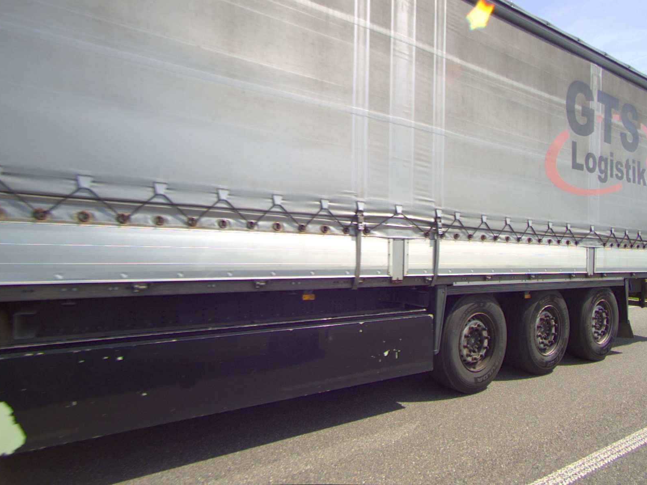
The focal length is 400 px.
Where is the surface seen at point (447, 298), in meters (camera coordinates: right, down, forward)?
(1.38, 0.60, 4.45)

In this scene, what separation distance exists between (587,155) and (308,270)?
4.29 meters

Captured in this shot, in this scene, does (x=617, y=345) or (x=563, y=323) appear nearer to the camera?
(x=563, y=323)

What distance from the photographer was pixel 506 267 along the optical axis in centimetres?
443

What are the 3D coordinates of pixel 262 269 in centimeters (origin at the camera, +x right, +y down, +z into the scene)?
(-44, 18, 284)

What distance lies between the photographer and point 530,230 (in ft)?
15.1

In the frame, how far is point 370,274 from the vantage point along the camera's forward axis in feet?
11.5

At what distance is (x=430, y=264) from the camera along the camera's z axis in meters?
3.52

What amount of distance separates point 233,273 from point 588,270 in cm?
487

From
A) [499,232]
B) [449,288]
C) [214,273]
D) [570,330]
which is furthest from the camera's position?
[570,330]

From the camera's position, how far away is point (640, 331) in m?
7.33

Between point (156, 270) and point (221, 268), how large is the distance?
1.45ft

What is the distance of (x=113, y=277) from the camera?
240 centimetres

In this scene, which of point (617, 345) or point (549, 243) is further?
point (617, 345)

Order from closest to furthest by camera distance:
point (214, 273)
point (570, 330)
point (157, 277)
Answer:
point (157, 277) → point (214, 273) → point (570, 330)

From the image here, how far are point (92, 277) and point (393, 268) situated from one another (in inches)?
90.1

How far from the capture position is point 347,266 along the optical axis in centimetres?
325

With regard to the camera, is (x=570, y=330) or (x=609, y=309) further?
(x=609, y=309)

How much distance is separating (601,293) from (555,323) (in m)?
1.09

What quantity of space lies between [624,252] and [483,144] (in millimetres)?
3465

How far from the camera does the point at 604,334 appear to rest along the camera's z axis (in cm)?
590

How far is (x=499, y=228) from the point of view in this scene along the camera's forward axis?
425cm

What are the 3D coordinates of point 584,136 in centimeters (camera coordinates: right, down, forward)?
(334, -131, 514)
